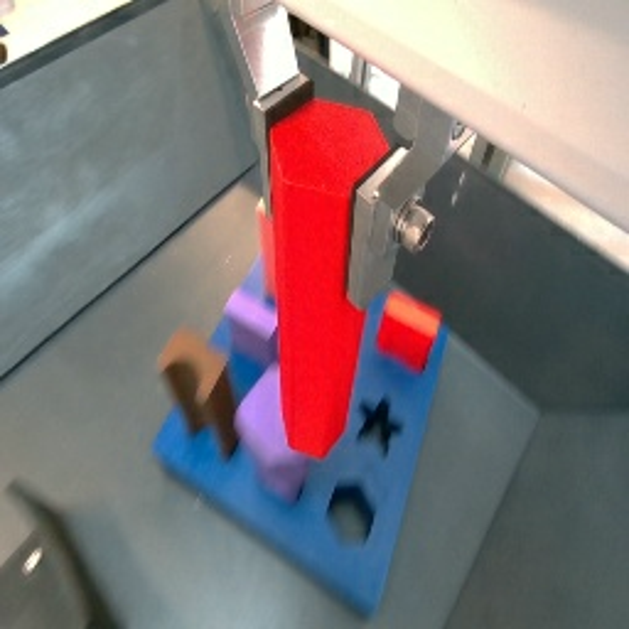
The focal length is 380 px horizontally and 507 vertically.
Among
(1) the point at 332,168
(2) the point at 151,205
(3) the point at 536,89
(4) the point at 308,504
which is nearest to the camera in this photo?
(3) the point at 536,89

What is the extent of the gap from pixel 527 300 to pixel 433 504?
7.33 inches

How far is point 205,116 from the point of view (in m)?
0.57

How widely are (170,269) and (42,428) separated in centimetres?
20.3

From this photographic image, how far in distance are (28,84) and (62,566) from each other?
1.337 ft

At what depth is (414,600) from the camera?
355mm

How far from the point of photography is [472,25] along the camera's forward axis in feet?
0.22

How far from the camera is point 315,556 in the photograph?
12.76 inches

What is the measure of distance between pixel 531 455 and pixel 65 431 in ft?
1.66

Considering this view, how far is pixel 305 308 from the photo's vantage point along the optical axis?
0.491 feet

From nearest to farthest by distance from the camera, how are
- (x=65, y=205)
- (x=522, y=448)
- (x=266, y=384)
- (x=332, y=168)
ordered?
1. (x=332, y=168)
2. (x=266, y=384)
3. (x=522, y=448)
4. (x=65, y=205)

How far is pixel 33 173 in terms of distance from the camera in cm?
45.6

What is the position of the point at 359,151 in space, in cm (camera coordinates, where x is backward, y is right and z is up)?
(-12.4, 1.7, 4.0)

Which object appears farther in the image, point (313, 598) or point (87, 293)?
point (87, 293)

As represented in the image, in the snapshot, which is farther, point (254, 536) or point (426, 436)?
point (426, 436)

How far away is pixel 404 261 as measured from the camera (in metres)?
0.49

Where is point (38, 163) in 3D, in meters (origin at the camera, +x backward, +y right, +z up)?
(-0.459, -0.325, 0.137)

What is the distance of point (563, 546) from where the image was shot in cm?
32.5

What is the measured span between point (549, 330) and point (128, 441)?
45.5cm

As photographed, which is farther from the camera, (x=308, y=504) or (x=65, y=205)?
(x=65, y=205)

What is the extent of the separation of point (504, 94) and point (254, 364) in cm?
35.3

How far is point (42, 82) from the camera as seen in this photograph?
0.46 meters

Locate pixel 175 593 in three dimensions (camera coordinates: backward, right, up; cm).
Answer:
(-35.5, -12.3, -19.6)
